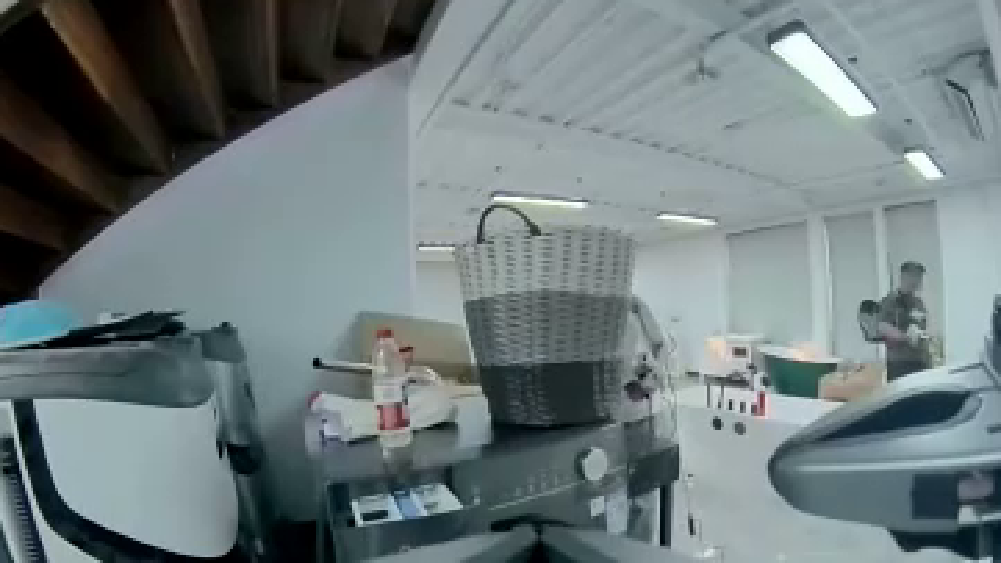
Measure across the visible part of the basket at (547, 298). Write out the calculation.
Actual span ≈ 35.3 cm
Opposite edges: (465, 312), (625, 324)
Span in the image = √((625 - 465)² + (324 - 312)²) = 160 px
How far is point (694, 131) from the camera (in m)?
3.294
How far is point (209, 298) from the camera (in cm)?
158.6
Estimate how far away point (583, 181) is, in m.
4.384
